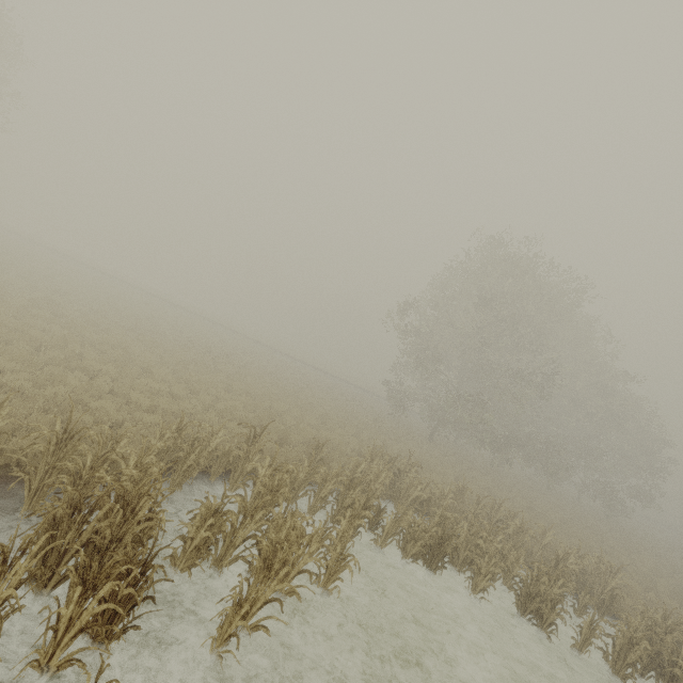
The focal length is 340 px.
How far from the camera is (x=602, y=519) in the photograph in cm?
3075

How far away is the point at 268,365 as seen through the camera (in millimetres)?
28781

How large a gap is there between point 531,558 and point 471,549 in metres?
4.91

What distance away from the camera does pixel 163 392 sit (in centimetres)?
1244

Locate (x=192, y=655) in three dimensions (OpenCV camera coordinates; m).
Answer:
(-2.22, 4.69, 5.09)

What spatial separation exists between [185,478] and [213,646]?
12.4ft

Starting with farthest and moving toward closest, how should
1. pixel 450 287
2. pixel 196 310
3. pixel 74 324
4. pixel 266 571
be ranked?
1. pixel 196 310
2. pixel 450 287
3. pixel 74 324
4. pixel 266 571

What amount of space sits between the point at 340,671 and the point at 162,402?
9.34 m

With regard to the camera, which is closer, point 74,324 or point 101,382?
point 101,382

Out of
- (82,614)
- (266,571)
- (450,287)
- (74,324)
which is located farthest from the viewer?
(450,287)

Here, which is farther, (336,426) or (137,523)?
(336,426)

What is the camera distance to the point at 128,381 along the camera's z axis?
1223 centimetres

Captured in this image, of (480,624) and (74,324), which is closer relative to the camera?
(480,624)

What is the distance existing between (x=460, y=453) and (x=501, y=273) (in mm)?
15946

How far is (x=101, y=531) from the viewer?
189 inches

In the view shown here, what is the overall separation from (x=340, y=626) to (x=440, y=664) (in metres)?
2.40

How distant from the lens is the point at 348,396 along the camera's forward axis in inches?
1289

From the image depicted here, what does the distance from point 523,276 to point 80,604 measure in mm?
25056

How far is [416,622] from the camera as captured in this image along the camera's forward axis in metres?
8.19

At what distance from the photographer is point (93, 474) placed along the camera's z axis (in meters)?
4.95

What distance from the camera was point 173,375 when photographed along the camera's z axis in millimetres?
15555
